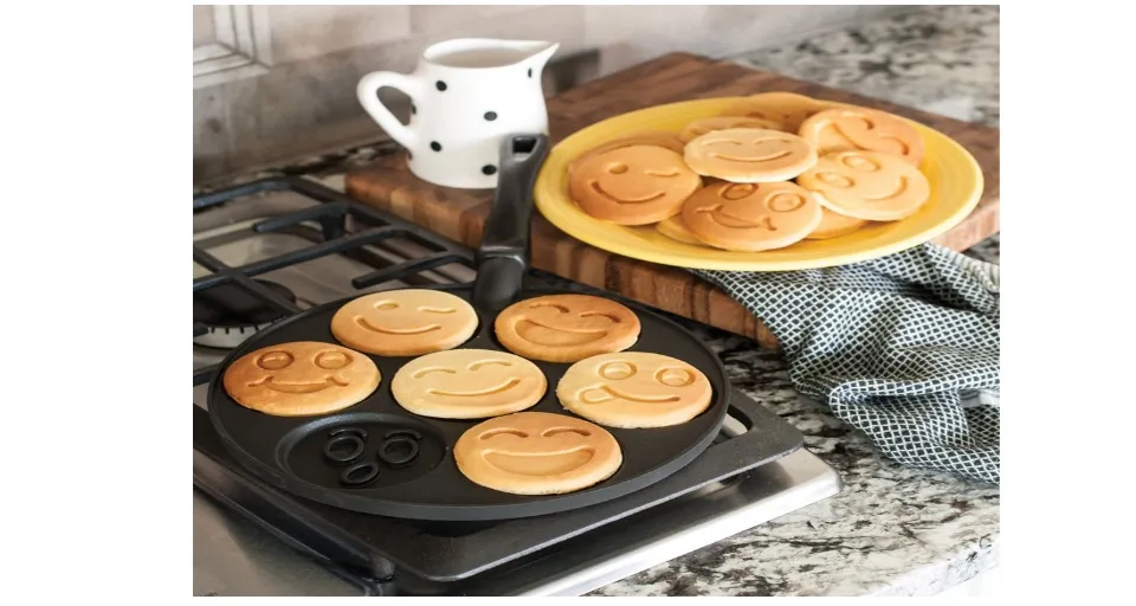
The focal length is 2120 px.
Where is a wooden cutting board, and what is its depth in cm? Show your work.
Pixel: (615, 266)
Opposite edges: (355, 195), (994, 158)
Apparent span = √((994 − 355)² + (195 − 158)²) = 640 px
True span ≈ 42.1 cm
Distance from the camera = focal length × true span ÷ apparent span = 2120 × 42.1 ÷ 640 = 139.5 cm
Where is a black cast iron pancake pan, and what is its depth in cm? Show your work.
Pixel: (418, 444)
Opposite edges: (233, 455), (698, 341)
Apparent span = √((698 − 233)² + (455 − 341)²) = 479 px
True span ≈ 24.4 cm
Distance from the camera = focal length × true span ÷ apparent span = 2120 × 24.4 ÷ 479 = 108.0 cm
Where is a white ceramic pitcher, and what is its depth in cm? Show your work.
Pixel: (463, 107)
Opposite edges: (392, 137), (557, 47)
Apparent span = √((557 − 392)² + (137 − 47)²) = 188 px
True span ≈ 12.3 cm
Distance from the camera = focal length × true span ÷ apparent span = 2120 × 12.3 ÷ 188 = 138.7 cm
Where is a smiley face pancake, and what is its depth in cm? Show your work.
Pixel: (537, 453)
Opposite edges: (453, 453), (623, 456)
Apparent span = √((623 − 453)² + (456 − 453)²) = 170 px
True span ≈ 8.5 cm
Distance from the camera = focal length × true span ÷ apparent span = 2120 × 8.5 ÷ 170 = 106.0 cm
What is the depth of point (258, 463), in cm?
105.4
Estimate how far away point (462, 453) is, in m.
1.06
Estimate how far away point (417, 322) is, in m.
1.18
